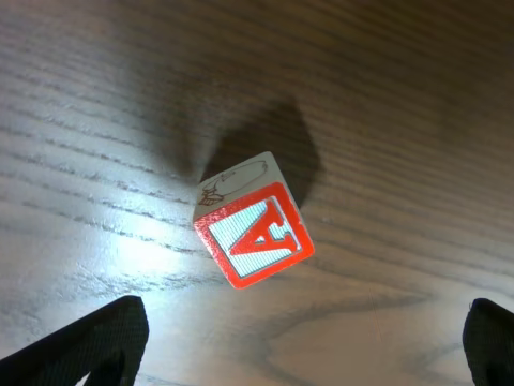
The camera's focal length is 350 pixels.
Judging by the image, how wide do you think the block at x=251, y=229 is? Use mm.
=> Close to 30 millimetres.
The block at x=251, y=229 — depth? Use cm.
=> Close to 10.7 centimetres.
